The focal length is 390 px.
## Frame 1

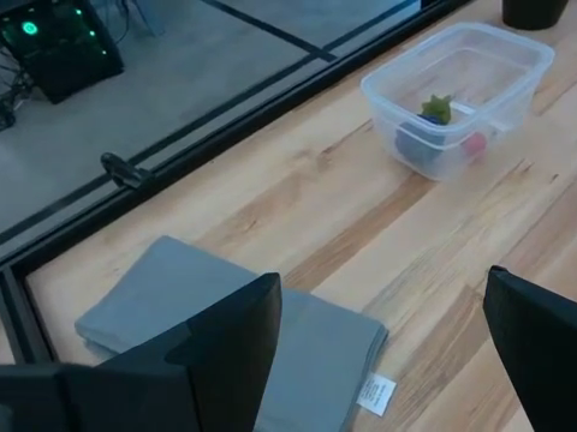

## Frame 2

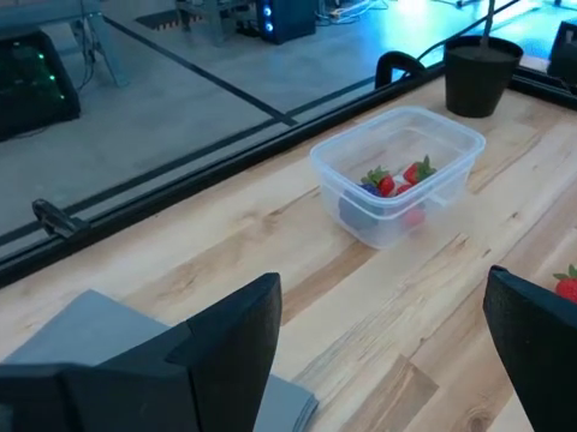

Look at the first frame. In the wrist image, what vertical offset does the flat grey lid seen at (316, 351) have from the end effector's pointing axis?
down 13.7 centimetres
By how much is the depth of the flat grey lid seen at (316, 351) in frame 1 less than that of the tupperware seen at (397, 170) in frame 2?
22.3 centimetres
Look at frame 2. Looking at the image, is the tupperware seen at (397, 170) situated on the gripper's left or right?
right
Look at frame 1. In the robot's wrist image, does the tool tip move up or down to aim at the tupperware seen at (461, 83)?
up
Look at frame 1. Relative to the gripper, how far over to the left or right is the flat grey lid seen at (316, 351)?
left 3.1 centimetres
